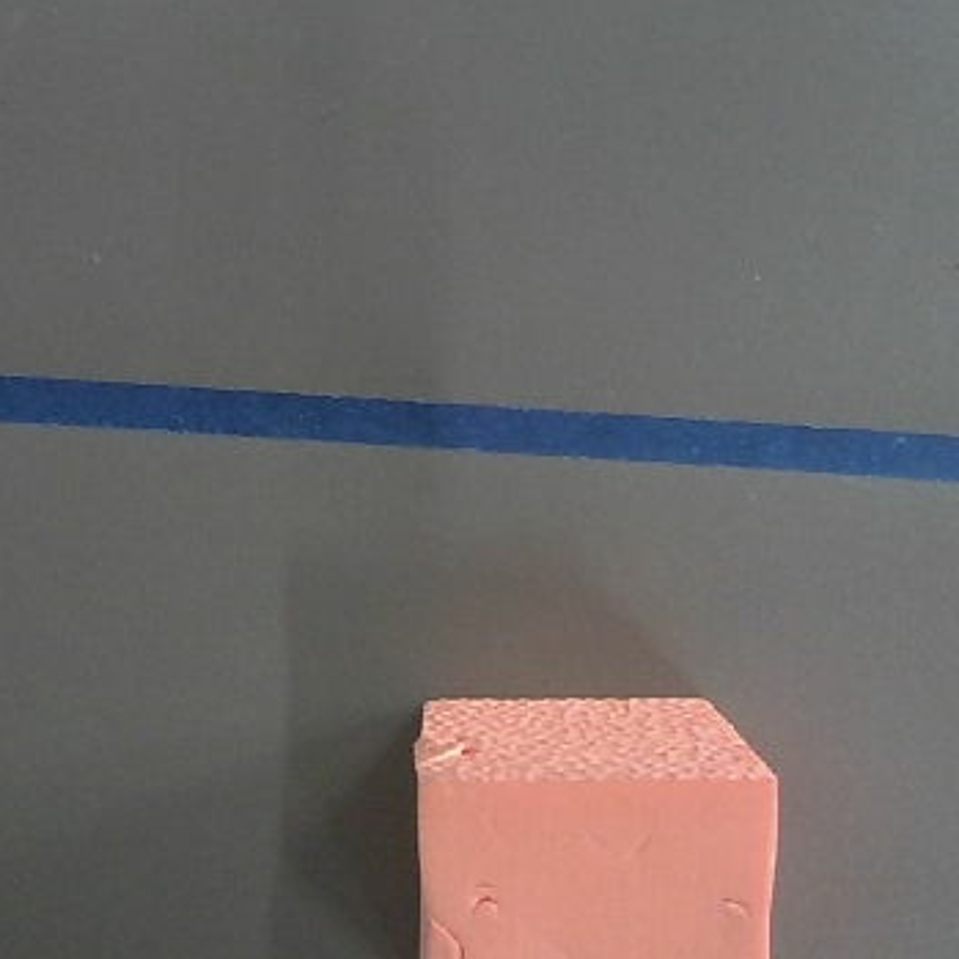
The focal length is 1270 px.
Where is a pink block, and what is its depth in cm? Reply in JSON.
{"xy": [594, 831], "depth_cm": 20.6}
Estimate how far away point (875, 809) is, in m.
0.264
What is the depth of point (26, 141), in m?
0.267
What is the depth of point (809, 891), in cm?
26.4
